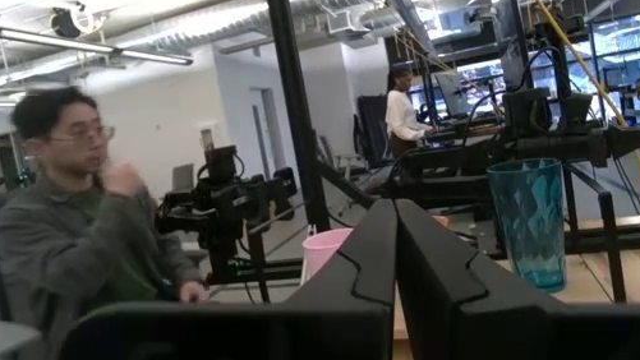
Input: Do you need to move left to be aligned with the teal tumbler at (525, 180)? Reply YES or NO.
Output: NO
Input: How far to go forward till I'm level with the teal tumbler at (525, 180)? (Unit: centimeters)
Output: About 34.9 cm, forward only.
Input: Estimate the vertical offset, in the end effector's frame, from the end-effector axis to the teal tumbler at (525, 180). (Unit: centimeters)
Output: It's 15.5 cm down in the gripper's frame.
